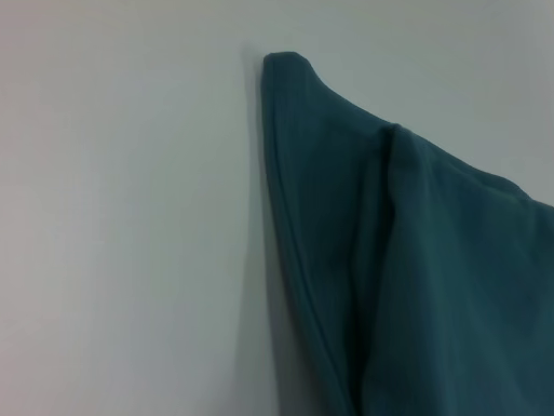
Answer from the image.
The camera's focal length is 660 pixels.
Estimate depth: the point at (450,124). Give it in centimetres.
Depth: 41.2 cm.
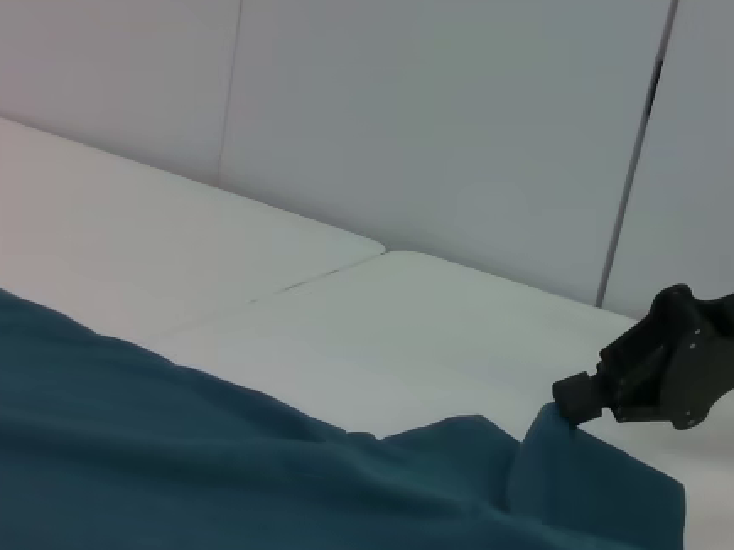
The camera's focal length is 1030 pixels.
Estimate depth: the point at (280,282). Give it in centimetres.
Depth: 75.4 cm.
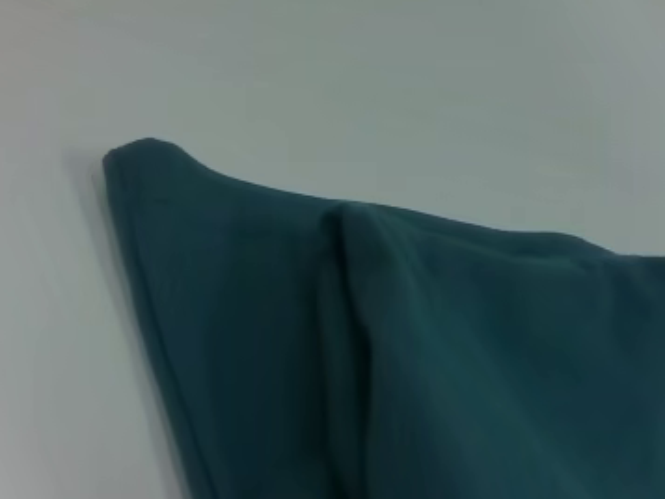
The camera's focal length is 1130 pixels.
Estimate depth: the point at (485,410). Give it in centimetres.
Depth: 27.3 cm.
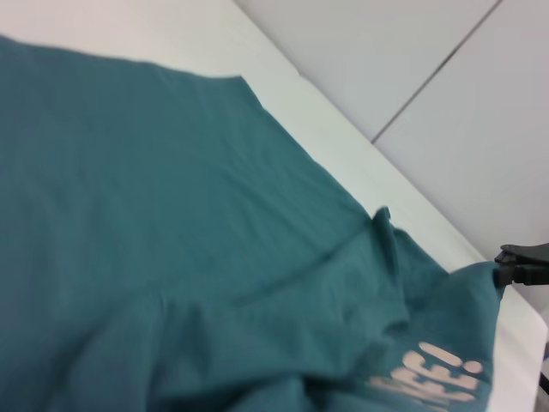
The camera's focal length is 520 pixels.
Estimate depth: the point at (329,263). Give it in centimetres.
Depth: 47.4 cm.
